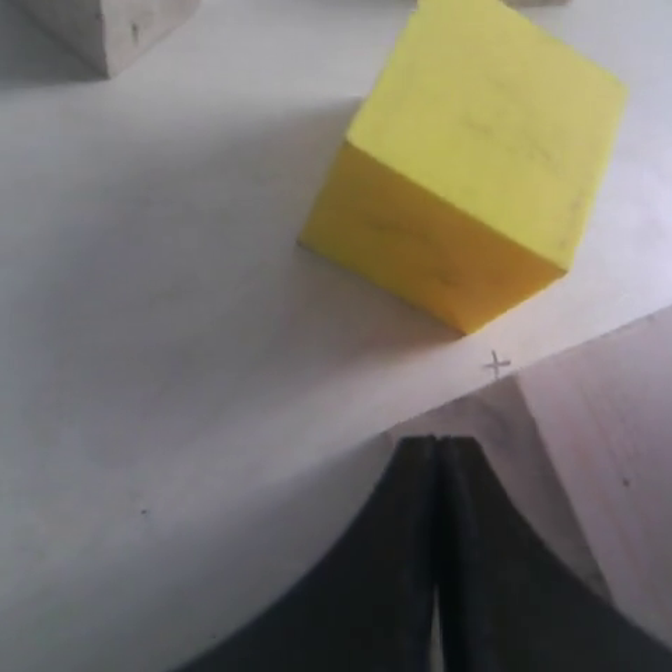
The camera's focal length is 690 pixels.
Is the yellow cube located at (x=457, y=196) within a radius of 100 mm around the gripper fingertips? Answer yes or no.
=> Yes.
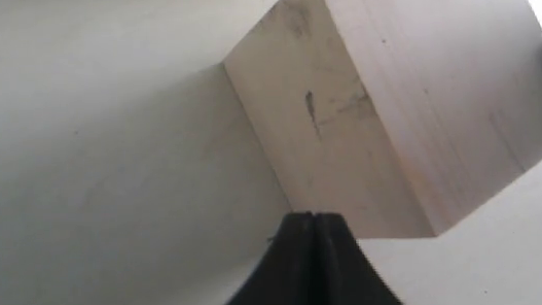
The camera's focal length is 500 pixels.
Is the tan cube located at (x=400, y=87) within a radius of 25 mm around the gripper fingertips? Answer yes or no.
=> No.
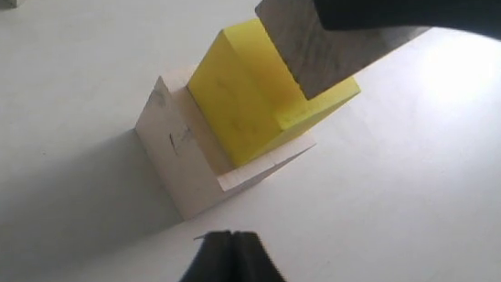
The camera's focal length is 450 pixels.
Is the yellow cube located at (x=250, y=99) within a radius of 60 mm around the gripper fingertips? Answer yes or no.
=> No.
